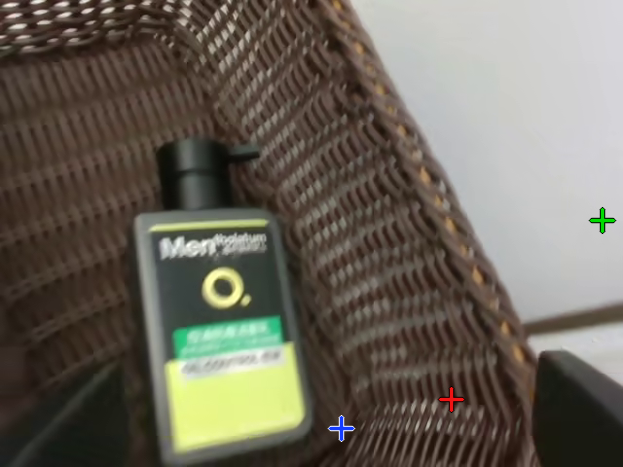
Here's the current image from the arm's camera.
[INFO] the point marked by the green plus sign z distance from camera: 0.31 m
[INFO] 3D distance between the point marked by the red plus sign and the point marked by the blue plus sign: 0.06 m
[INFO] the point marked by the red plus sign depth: 0.25 m
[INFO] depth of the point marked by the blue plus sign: 0.28 m
